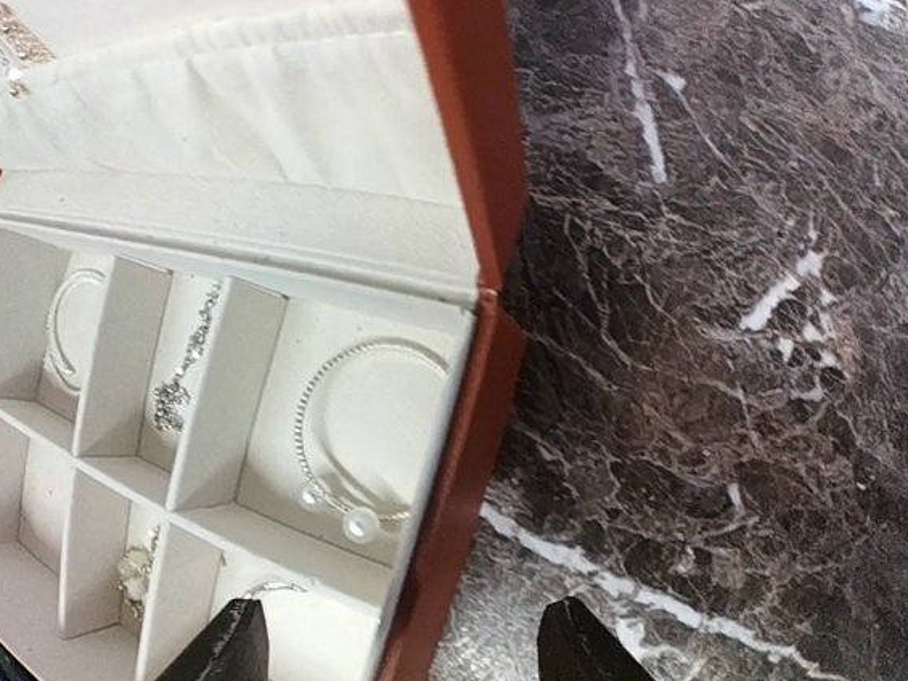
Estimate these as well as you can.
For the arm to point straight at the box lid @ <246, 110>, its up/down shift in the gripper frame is 0.087 m up.
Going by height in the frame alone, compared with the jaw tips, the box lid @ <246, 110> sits higher.
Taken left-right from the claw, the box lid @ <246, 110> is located 0.034 m left.
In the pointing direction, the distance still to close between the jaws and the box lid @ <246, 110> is 0.056 m.
